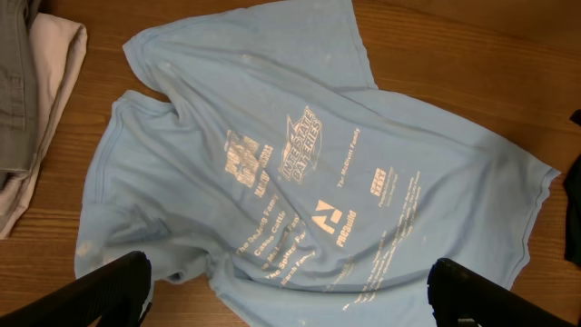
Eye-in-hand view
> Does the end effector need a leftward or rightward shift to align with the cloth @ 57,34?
left
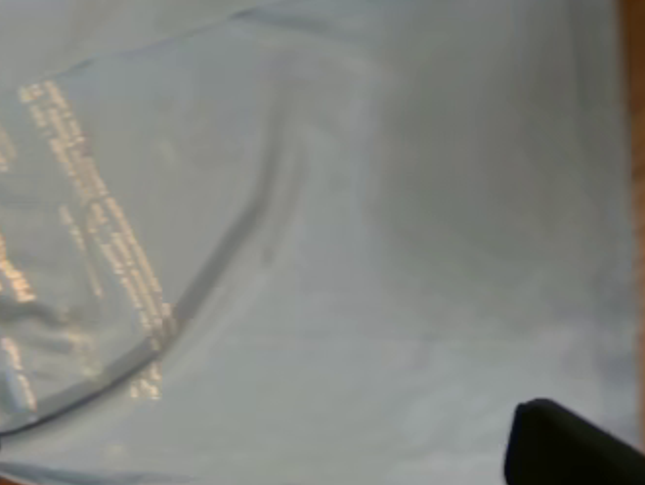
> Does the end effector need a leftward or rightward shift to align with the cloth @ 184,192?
left
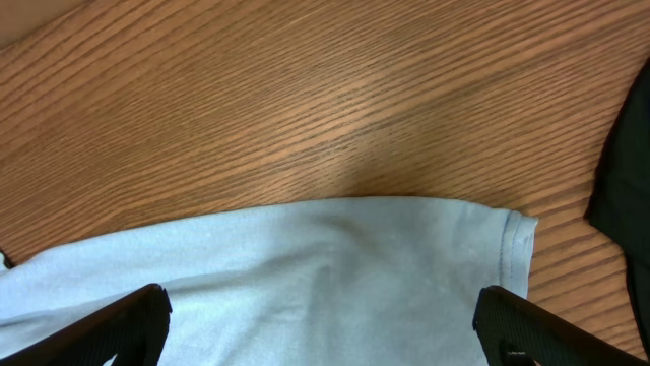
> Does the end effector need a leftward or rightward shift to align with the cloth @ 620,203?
right
